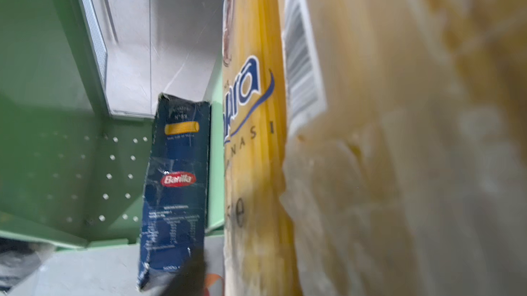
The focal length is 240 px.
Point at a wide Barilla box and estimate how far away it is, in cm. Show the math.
Pixel: (176, 181)
Edges: (144, 191), (207, 195)
Size in the image = √((207 − 144)² + (195 − 191)²) = 63 px
Actual size ≈ 6.6 cm
Distance = focal length × actual size ÷ size in the image = 240 × 6.6 ÷ 63 = 25.1 cm
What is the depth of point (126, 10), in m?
0.405
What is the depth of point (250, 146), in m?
0.092
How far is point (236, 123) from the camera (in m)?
0.105
